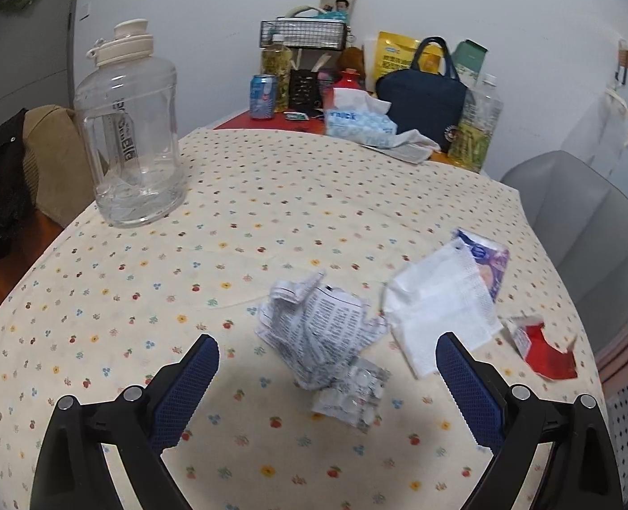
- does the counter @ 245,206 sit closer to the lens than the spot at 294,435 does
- No.
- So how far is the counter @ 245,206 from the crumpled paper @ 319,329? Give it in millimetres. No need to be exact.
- 200 mm.
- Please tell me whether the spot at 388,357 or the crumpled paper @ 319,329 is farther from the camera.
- The spot at 388,357.
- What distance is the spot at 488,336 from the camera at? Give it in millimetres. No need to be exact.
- 179 mm.
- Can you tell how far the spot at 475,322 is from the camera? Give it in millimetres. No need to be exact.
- 186 mm.
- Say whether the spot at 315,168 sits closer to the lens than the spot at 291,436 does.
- No.
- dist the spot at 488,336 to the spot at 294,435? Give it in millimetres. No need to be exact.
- 161 mm.
